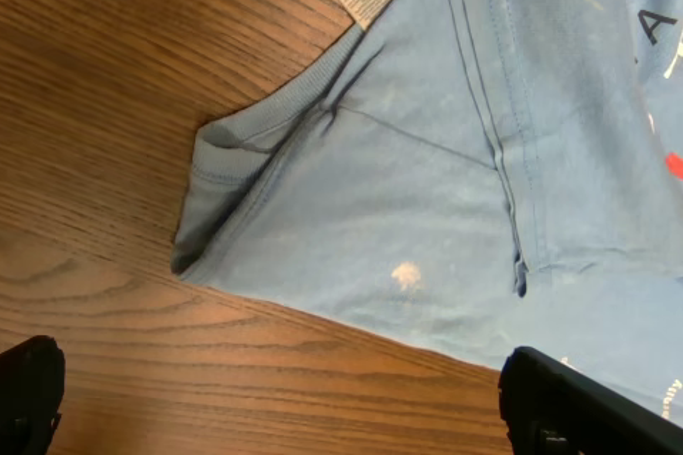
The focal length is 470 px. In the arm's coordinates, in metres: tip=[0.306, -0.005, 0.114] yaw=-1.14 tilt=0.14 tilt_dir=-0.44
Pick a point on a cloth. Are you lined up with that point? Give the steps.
Cloth: pixel (437, 198)
Where the gripper would land: (254, 179)
Error right in the image ≈ 0.086 m
Error up in the image ≈ -0.011 m
Image right, in the arm's axes = (cos(yaw), sin(yaw)) = (cos(-1.14), sin(-1.14)) = (0.418, -0.909)
Image up, in the arm's axes = (-sin(yaw), cos(yaw)) = (0.909, 0.418)
Move = error right × image right + error up × image up = 0.086 × (0.418, -0.909) + (-0.011) × (0.909, 0.418) = (0.026, -0.083) m
Target = tip + move = (0.306, -0.005) + (0.026, -0.083) = (0.332, -0.088) m
Distance to move = √(0.026² + (-0.083)²) = 0.087 m
Lined up (within 0.02 m)? 0.087 ≥ 0.02, so no
